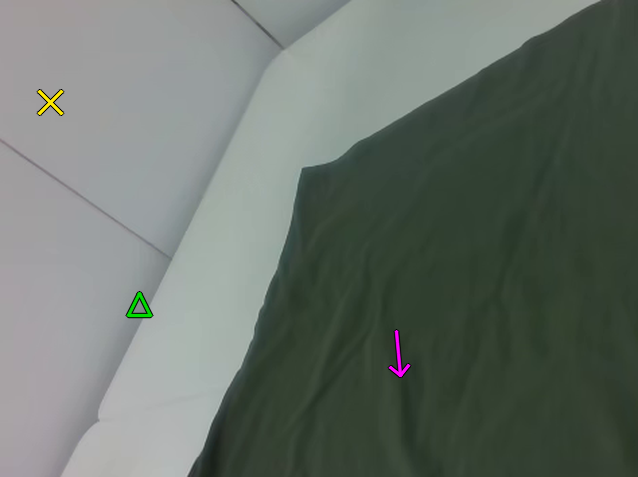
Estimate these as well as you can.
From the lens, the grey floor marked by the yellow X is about 38.4 in away.
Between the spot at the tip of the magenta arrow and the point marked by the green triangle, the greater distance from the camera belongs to the point marked by the green triangle.
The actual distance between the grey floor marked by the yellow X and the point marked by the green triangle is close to 10.0 in.
